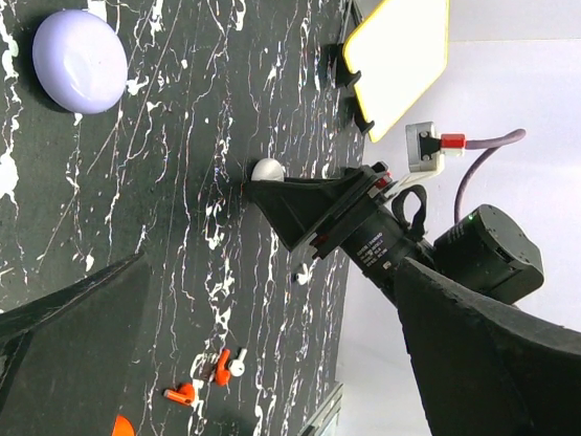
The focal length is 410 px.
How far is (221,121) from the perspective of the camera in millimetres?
344

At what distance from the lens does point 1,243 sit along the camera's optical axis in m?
0.184

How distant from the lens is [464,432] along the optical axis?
0.098 m

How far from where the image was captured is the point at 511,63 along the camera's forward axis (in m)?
0.789

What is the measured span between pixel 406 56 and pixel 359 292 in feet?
1.515

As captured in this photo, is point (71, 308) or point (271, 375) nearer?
point (71, 308)

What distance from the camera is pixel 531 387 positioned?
0.075 metres

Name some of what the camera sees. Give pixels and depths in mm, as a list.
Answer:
- white earbud (238, 360): 418 mm

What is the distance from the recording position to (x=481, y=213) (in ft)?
1.046

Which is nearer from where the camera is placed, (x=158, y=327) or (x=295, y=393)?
(x=158, y=327)

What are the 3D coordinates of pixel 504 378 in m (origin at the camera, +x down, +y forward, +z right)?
(0.032, 0.083, 0.042)

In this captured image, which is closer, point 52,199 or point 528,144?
point 52,199

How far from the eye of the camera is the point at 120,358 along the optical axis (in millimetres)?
117

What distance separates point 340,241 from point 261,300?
0.147 metres

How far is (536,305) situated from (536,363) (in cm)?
80.8

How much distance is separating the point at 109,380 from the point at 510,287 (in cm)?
30.5

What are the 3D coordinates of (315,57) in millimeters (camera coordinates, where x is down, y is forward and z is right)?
(-209, 532, 33)

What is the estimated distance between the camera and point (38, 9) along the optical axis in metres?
0.186
